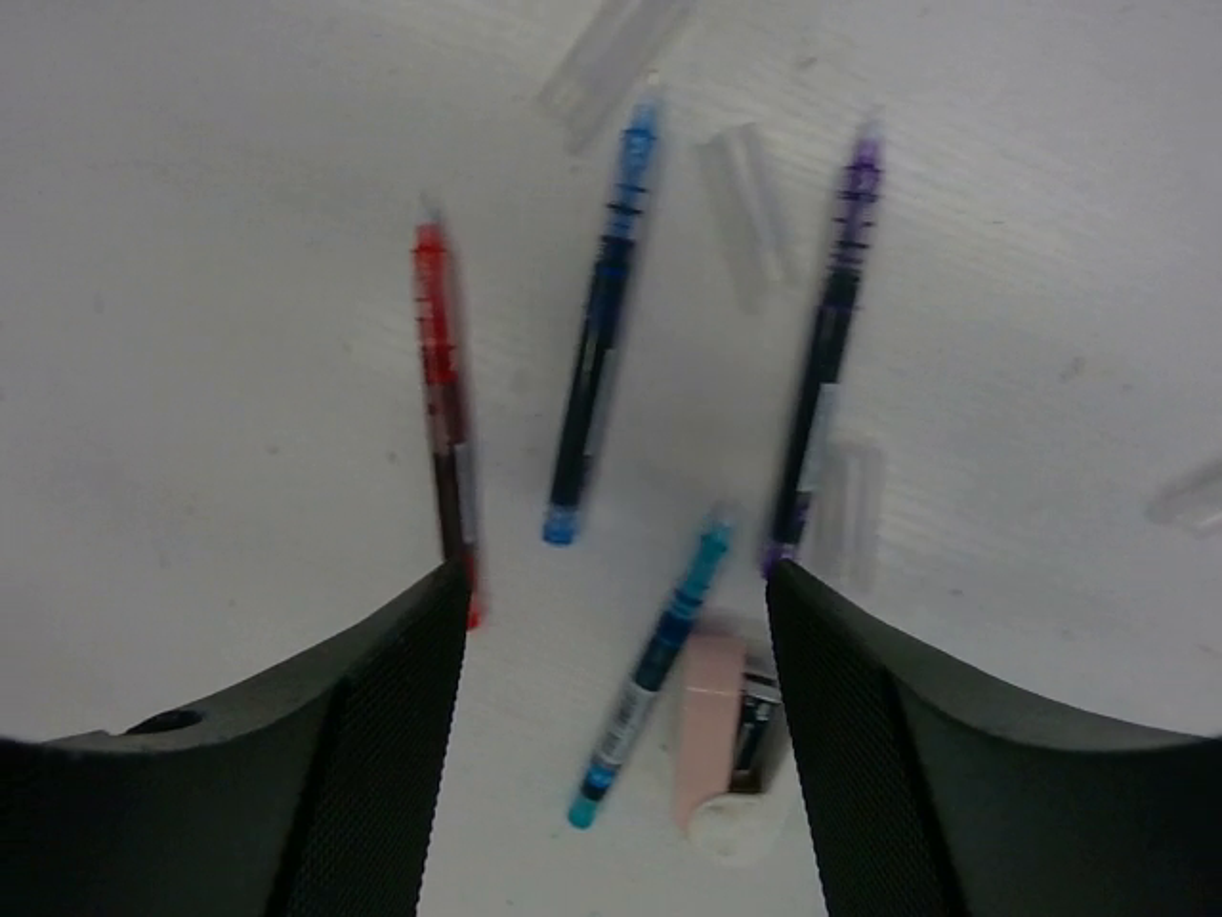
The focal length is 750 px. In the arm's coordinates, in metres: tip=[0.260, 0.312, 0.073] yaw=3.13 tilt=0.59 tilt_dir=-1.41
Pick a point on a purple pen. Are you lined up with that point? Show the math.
Purple pen: at (863, 172)
Spot straight below the gripper: (647, 466)
Offset right in the image ≈ 0.052 m
Offset up in the image ≈ 0.076 m
Image right, in the arm's axes = (cos(yaw), sin(yaw)) = (cos(3.13), sin(3.13)) = (-1.000, 0.012)
Image up, in the arm's axes = (-sin(yaw), cos(yaw)) = (-0.012, -1.000)
Move = offset right × image right + offset up × image up = 0.052 × (-1.000, 0.012) + 0.076 × (-0.012, -1.000) = (-0.053, -0.075) m
Goal = tip + move = (0.260, 0.312) + (-0.053, -0.075) = (0.207, 0.237) m
Distance to move = √((-0.053)² + (-0.075)²) = 0.092 m
Lined up (within 0.02 m)? 0.092 ≥ 0.02, so no
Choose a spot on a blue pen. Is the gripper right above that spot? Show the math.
Blue pen: at (676, 621)
Spot straight below the gripper: (647, 466)
Offset right in the image ≈ 0.010 m
Offset up in the image ≈ -0.045 m
Image right, in the arm's axes = (cos(yaw), sin(yaw)) = (cos(3.13), sin(3.13)) = (-1.000, 0.012)
Image up, in the arm's axes = (-sin(yaw), cos(yaw)) = (-0.012, -1.000)
Move = offset right × image right + offset up × image up = 0.010 × (-1.000, 0.012) + (-0.045) × (-0.012, -1.000) = (-0.009, 0.045) m
Goal = tip + move = (0.260, 0.312) + (-0.009, 0.045) = (0.251, 0.357) m
Distance to move = √((-0.009)² + 0.045²) = 0.046 m
Lined up (within 0.02 m)? 0.046 ≥ 0.02, so no
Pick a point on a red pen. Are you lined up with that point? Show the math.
Red pen: at (440, 304)
Spot straight below the gripper: (647, 466)
Offset right in the image ≈ -0.055 m
Offset up in the image ≈ 0.044 m
Image right, in the arm's axes = (cos(yaw), sin(yaw)) = (cos(3.13), sin(3.13)) = (-1.000, 0.012)
Image up, in the arm's axes = (-sin(yaw), cos(yaw)) = (-0.012, -1.000)
Move = offset right × image right + offset up × image up = -0.055 × (-1.000, 0.012) + 0.044 × (-0.012, -1.000) = (0.054, -0.045) m
Goal = tip + move = (0.260, 0.312) + (0.054, -0.045) = (0.314, 0.267) m
Distance to move = √(0.054² + (-0.045)²) = 0.070 m
Lined up (within 0.02 m)? 0.070 ≥ 0.02, so no
